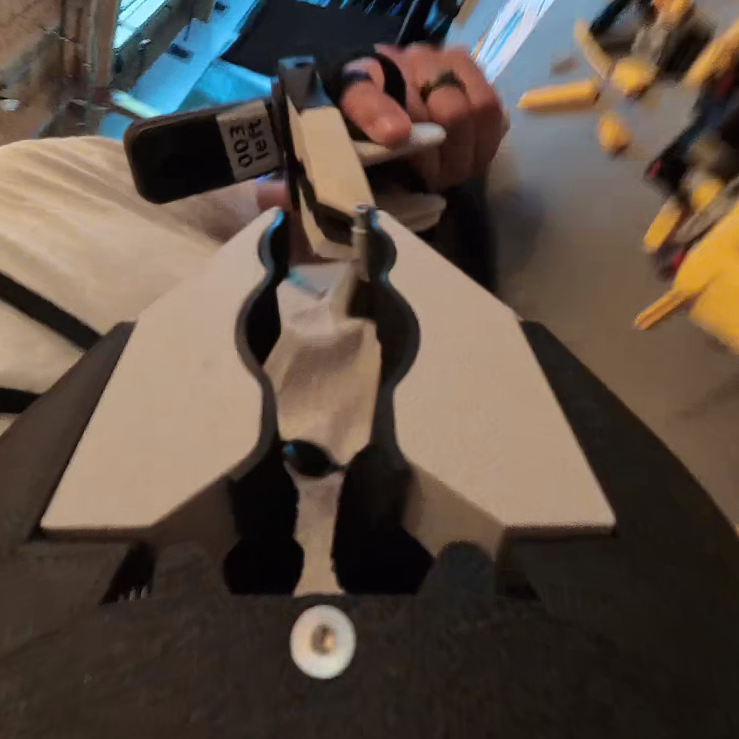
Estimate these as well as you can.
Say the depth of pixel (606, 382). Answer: 21.6 centimetres
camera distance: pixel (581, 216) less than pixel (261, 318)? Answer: No
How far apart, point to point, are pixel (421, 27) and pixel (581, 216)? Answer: 78.3 centimetres
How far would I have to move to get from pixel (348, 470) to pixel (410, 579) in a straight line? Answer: 8.8 centimetres
